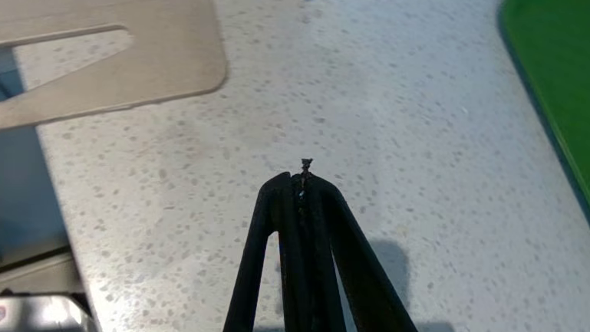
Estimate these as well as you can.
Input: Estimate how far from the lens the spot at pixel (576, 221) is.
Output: 29.0 cm.
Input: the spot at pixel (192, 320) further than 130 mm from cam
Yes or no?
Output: Yes.
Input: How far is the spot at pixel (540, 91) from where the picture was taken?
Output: 30.2 cm.
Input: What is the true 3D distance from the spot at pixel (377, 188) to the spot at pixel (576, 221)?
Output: 11.6 cm.
